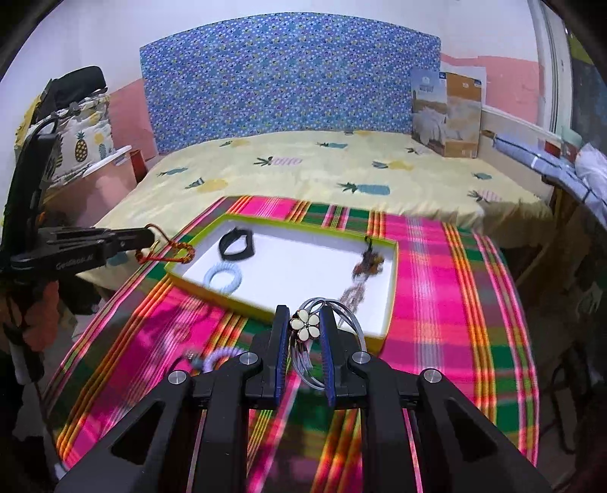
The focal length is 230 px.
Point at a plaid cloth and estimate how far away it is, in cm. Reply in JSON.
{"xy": [458, 321], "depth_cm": 22.4}
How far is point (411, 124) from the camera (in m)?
1.30
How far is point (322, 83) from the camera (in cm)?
111.4
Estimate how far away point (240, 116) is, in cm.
119.8
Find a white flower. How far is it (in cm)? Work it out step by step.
Position in the image: (304, 324)
Edges: (301, 309), (309, 338)
Size in pixels = sqrt((309 - 301)^2 + (338 - 309)^2) = 30 px
Real size: about 1.5 cm
Depth = focal length * real size / size in pixels = 230 * 1.5 / 30 = 11.5 cm
